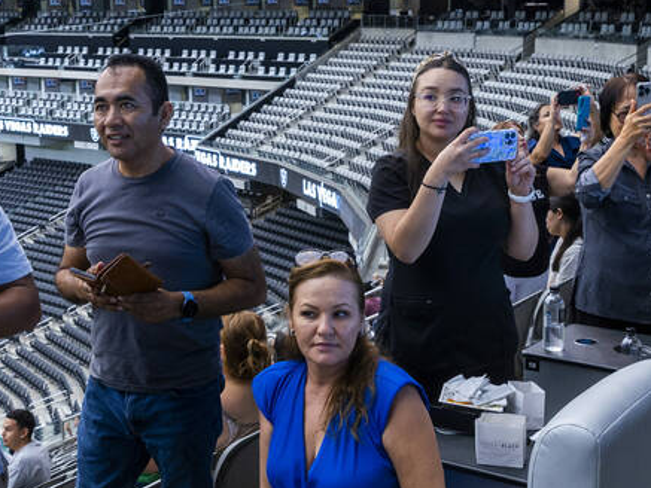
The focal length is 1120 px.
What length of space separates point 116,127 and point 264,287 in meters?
0.72

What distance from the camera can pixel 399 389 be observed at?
8.79 feet

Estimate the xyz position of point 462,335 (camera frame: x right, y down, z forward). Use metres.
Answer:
(0.42, 0.28, 3.45)

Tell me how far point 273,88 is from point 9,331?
22.5 m

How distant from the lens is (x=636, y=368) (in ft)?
7.08

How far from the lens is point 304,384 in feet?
9.25

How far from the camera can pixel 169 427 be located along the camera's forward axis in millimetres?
3306

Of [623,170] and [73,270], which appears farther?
[623,170]

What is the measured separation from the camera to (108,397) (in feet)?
11.0

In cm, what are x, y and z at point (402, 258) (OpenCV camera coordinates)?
(24, 4, 341)

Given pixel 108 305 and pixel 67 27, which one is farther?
pixel 67 27

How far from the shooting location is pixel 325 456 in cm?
269

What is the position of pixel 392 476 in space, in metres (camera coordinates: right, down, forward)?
(0.16, 0.56, 2.66)

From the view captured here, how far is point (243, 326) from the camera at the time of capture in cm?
417

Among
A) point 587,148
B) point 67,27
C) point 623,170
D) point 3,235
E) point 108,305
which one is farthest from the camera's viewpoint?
point 67,27

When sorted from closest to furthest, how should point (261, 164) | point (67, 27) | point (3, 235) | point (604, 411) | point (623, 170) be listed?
point (604, 411)
point (3, 235)
point (623, 170)
point (261, 164)
point (67, 27)

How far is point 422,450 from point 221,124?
22.0 meters

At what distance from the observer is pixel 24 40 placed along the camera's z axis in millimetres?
31931

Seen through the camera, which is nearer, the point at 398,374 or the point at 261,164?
the point at 398,374

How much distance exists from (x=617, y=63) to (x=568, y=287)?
14.4 meters

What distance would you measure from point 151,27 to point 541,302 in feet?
90.0

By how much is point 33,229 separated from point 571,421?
77.1ft

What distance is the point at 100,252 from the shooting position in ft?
11.3
